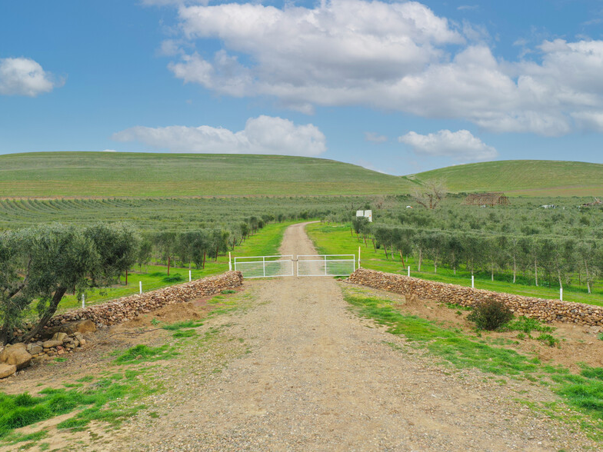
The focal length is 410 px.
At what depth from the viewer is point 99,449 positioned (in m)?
7.58

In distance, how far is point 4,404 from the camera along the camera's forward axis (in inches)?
371

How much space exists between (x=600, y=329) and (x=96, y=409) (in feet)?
52.4

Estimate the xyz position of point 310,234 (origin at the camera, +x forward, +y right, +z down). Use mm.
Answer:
(52114, 1142, 1050)

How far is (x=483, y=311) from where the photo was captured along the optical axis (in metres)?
15.3

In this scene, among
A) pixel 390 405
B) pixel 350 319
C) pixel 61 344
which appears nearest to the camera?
pixel 390 405

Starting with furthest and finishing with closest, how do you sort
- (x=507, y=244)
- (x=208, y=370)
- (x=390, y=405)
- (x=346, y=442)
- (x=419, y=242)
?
(x=419, y=242), (x=507, y=244), (x=208, y=370), (x=390, y=405), (x=346, y=442)

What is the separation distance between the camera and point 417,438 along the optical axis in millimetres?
7755

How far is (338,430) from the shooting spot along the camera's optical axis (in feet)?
26.6

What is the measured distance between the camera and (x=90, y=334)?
15.5 metres

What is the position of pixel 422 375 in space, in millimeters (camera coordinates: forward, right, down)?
(10909, 3251, 4015)

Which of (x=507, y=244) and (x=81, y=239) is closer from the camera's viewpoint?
(x=81, y=239)

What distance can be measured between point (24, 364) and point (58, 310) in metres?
6.32

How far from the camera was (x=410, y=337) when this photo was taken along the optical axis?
14448 mm

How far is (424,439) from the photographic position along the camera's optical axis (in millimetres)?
7722

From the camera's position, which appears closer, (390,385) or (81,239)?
(390,385)

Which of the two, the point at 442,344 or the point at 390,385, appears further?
the point at 442,344

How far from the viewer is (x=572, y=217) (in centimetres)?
4863

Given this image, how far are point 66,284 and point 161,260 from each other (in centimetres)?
1934

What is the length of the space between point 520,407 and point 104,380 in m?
10.4

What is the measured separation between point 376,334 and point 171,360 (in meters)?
7.13

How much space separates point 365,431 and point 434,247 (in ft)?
72.7

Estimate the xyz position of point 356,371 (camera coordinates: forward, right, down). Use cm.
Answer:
(1131, 153, 405)
